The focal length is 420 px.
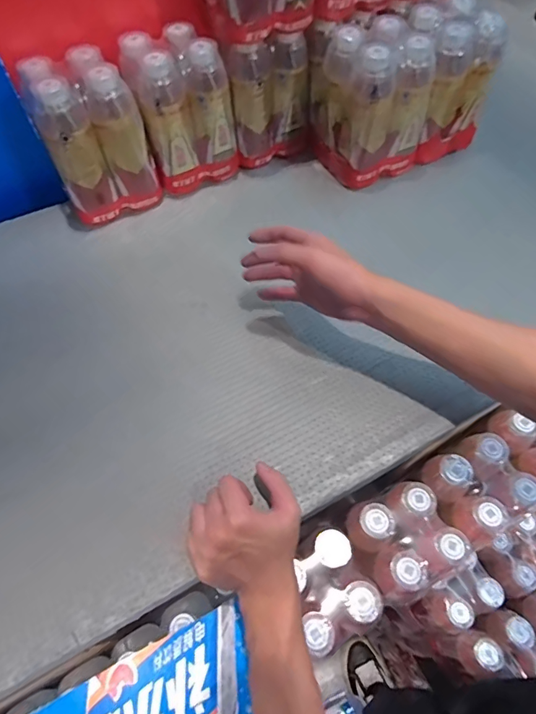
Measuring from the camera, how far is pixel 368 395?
1.640 feet

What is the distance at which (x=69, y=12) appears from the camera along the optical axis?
54.1cm

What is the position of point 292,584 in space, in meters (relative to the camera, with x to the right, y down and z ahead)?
(0.023, 0.219, 0.403)

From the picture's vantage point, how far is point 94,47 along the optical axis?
21.60 inches

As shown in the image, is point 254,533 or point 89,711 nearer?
point 254,533

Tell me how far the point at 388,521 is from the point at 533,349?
0.280 meters

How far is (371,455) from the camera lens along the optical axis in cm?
46.6

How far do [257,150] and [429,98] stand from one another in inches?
10.49

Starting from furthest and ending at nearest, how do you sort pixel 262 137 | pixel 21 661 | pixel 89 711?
pixel 262 137, pixel 89 711, pixel 21 661

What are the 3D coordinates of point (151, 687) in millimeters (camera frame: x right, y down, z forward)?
(-121, 343, 436)

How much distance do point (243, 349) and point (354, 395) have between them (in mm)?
150

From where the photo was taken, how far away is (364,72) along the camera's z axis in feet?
1.822

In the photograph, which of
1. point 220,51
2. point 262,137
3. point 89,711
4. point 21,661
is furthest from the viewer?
point 262,137

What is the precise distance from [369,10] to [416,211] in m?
0.296

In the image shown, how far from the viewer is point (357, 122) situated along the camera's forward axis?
596 mm

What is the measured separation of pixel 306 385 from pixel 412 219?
15.95 inches

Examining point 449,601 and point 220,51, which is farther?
point 449,601

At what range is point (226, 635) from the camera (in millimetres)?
457

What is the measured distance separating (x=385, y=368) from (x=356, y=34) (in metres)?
0.455

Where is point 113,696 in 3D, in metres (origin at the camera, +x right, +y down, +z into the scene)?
(-0.159, 0.349, 0.431)

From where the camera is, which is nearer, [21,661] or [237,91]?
[21,661]

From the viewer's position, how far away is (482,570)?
734 millimetres

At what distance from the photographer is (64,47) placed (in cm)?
55.5
